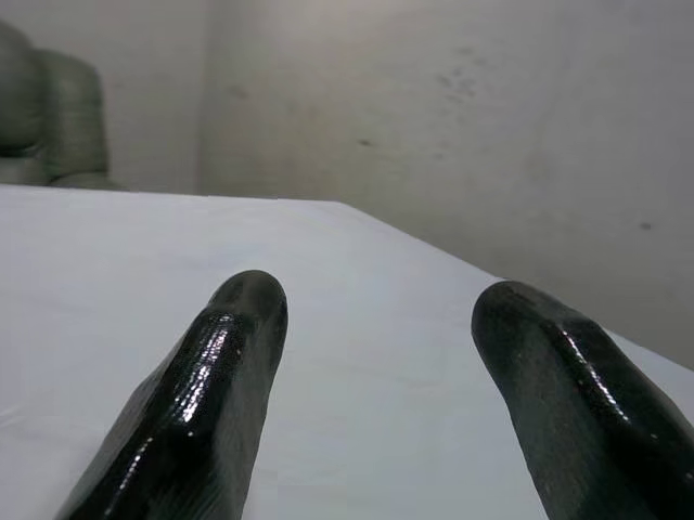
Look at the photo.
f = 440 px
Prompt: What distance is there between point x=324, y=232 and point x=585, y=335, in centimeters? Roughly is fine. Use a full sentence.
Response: The 3D distance between point x=324, y=232 and point x=585, y=335 comes to 70 cm.

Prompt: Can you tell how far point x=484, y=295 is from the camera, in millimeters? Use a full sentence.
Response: In this image, the depth of point x=484, y=295 is roughly 102 mm.

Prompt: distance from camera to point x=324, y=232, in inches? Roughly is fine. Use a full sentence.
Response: In this image, the depth of point x=324, y=232 is roughly 30 in.

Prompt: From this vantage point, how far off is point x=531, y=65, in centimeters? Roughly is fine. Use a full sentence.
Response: From the lens, point x=531, y=65 is about 81 cm away.

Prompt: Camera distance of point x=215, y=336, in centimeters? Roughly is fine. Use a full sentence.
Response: In camera coordinates, point x=215, y=336 has a depth of 7 cm.

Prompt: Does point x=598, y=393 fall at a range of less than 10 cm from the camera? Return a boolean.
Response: true

